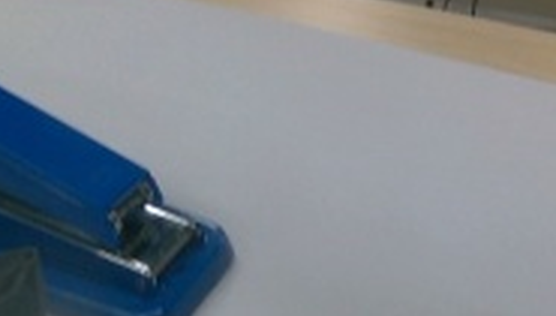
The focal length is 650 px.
Input: Distance of point 422,148 from camera < 0.16 m?
A: No B: Yes
Output: A: No
Input: Does the stapler @ 22,191 sit beyond the 0.1 m mark from the camera?
A: Yes B: No
Output: A: Yes
Input: camera to point 389,67 distance pls
A: 0.319 m B: 0.105 m C: 0.183 m D: 0.556 m
Output: A: 0.319 m
Input: Depth order question: does point 10,55 come after point 443,224 going away from the camera?
A: No B: Yes
Output: B: Yes
Input: Which object has the greater depth, point 389,19 or point 413,272?
A: point 389,19 B: point 413,272
Output: A: point 389,19
